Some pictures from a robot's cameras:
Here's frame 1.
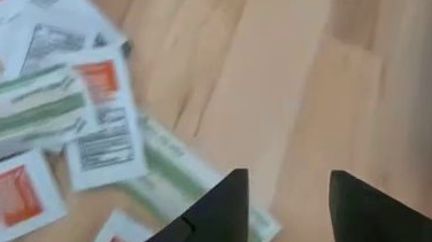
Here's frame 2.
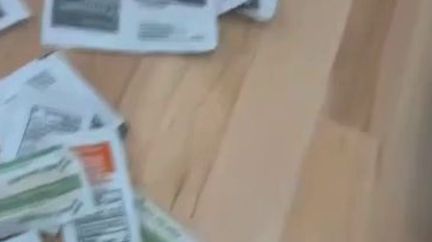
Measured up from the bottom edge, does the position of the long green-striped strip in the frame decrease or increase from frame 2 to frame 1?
increase
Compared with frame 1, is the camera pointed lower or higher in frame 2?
higher
